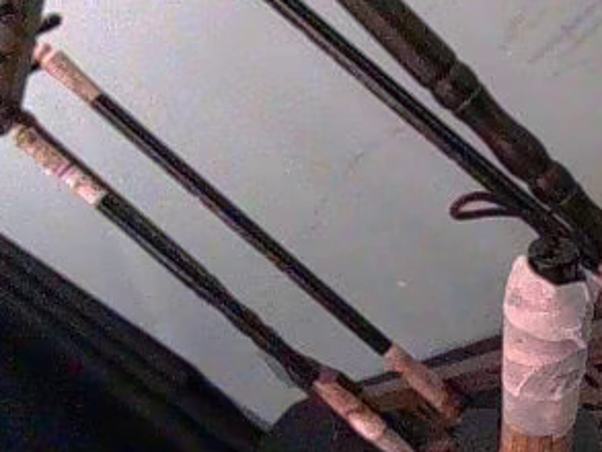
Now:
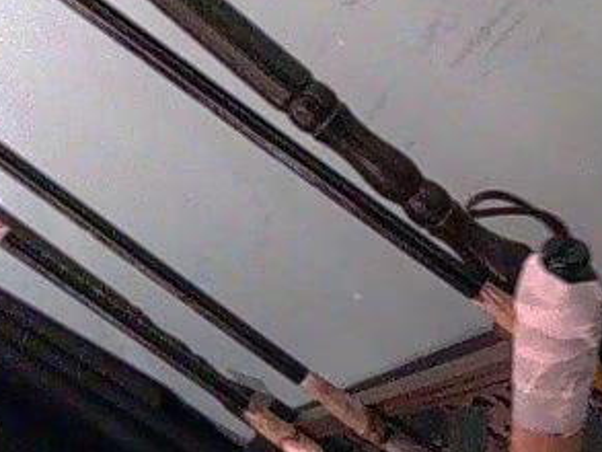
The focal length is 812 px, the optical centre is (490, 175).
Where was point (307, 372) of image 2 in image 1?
[390, 344]
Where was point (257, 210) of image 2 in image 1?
[313, 194]
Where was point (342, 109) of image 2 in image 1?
[481, 90]
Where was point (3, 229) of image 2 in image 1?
[100, 192]
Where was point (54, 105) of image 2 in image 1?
[121, 81]
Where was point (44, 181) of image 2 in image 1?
[159, 147]
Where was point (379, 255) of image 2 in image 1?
[430, 244]
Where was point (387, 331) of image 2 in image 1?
[428, 320]
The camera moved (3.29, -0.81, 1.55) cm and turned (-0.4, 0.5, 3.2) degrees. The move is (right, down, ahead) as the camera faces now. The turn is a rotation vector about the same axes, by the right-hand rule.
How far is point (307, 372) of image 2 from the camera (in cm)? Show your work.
In image 1: (390, 344)
Lens distortion: small
With the camera's turn undone = (390, 344) rotated by (0.4, -0.5, -3.2) degrees = (392, 344)
Disparity in x = 392 - 307 = 85 px
Pixels from centre = 392 - 490 = -98 px
Depth = (focal length · move right - pixels from centre · move ahead) / disparity = (812 · 3.29 - (-98) · 1.55) / 85 = (2671.48 - (-151.9)) / 85 = 2823.38 / 85 = 33.2 cm
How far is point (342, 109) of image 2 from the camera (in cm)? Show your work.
In image 1: (481, 90)
Lens distortion: small
With the camera's turn undone = (481, 90) rotated by (0.4, -0.5, -3.2) degrees = (469, 85)
Disparity in x = 469 - 342 = 127 px
Pixels from centre = 469 - 490 = -21 px
Depth = (focal length · move right - pixels from centre · move ahead) / disparity = (812 · 3.29 - (-21) · 1.55) / 127 = (2671.48 - (-32.55)) / 127 = 2704.03 / 127 = 21.3 cm
